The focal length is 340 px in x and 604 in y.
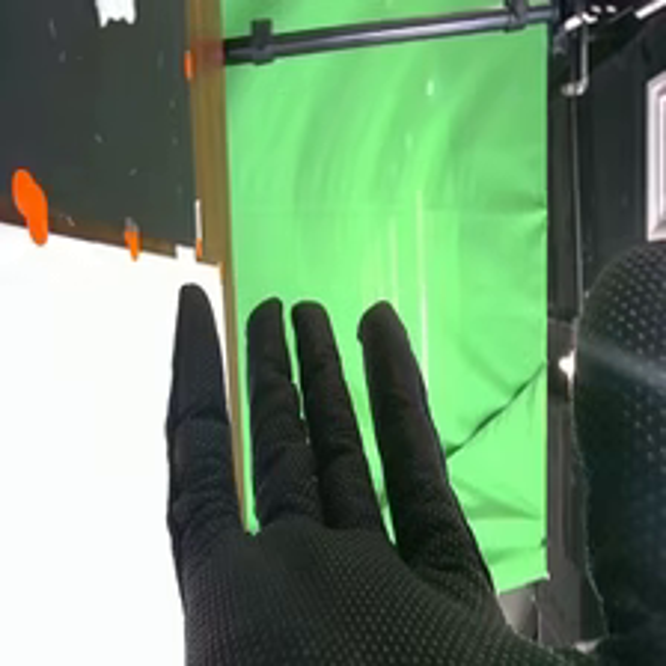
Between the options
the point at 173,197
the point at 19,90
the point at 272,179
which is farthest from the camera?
the point at 272,179

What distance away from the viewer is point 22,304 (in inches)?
6.36

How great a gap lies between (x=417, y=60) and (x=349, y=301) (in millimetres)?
606

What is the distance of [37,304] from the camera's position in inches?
6.69

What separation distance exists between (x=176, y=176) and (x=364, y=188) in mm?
1061

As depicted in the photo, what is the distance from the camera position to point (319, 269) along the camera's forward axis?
1328mm

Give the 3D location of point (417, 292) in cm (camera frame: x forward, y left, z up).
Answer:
(134.0, -32.5, 8.5)

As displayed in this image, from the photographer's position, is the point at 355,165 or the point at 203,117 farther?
the point at 355,165

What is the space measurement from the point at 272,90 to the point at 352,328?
616 millimetres

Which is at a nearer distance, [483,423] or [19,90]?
[19,90]

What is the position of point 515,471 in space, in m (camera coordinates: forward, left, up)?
(1.409, -0.758, -0.334)

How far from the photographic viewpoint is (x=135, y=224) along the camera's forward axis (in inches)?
10.04

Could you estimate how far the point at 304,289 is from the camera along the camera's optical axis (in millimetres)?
1330

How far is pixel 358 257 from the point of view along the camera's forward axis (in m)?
1.331

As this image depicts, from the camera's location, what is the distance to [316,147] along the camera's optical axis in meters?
1.326

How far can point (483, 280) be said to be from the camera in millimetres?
1358

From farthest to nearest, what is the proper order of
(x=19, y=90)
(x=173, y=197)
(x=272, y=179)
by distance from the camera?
(x=272, y=179) > (x=173, y=197) > (x=19, y=90)

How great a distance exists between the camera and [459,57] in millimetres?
1337

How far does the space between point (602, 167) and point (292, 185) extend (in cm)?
234.3

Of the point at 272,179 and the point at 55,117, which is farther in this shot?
the point at 272,179

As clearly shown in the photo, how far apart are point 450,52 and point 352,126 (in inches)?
16.91

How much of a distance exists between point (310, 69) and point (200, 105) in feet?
3.358

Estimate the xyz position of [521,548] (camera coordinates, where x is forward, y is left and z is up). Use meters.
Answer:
(1.425, -0.794, -0.524)
